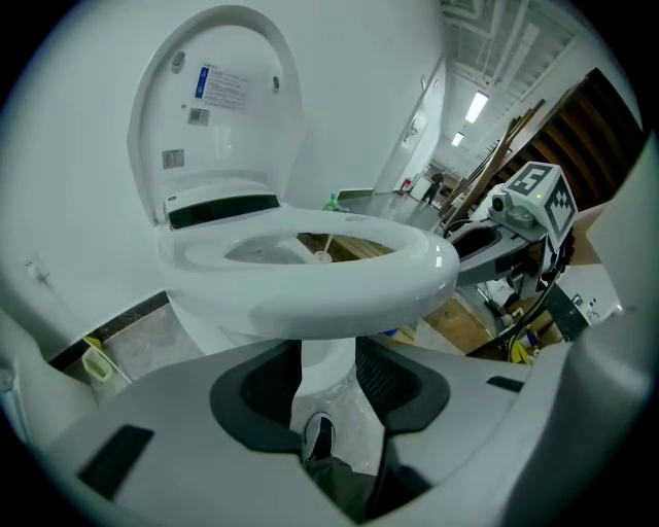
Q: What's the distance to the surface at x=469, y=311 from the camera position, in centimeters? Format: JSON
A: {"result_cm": 91.3}
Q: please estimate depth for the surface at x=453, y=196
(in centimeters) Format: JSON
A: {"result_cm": 339.5}
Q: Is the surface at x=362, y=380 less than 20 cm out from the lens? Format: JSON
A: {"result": true}
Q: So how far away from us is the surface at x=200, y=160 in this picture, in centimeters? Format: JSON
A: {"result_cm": 28.1}
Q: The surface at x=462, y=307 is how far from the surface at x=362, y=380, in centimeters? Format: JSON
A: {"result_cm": 132.1}
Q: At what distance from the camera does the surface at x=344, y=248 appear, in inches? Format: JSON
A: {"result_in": 42.4}
